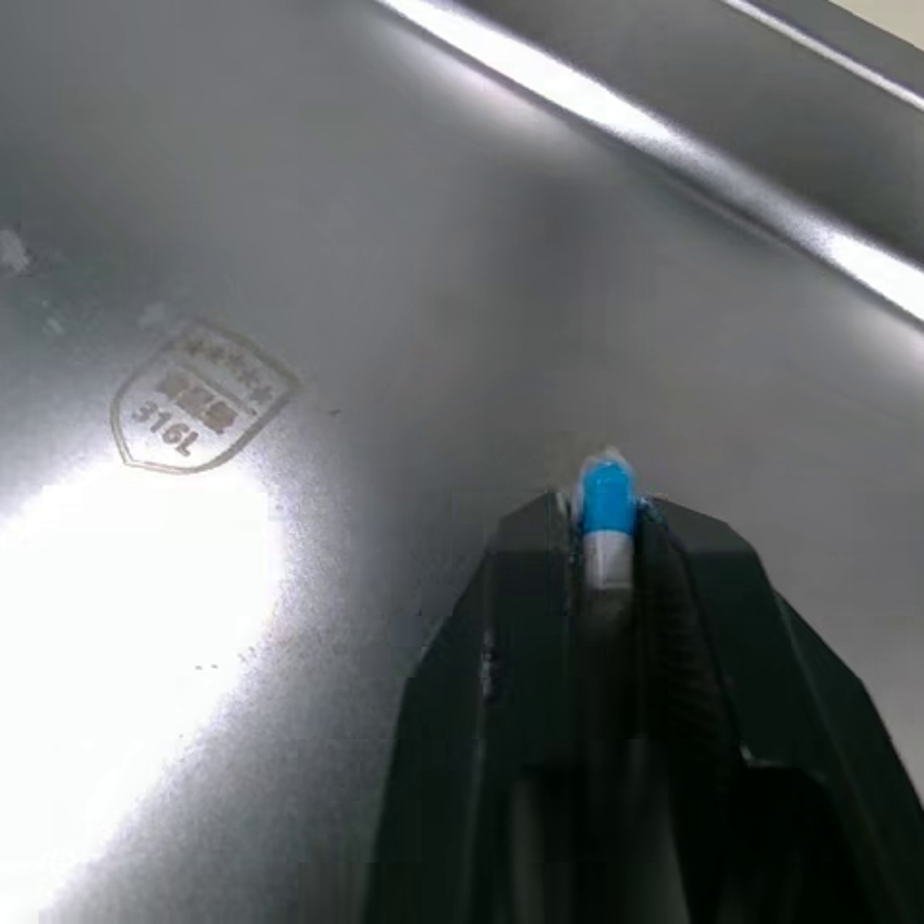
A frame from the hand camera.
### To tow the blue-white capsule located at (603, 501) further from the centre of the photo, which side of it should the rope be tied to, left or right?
right

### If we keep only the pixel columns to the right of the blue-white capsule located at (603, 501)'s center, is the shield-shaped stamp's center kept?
no

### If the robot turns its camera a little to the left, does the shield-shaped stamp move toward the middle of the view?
yes

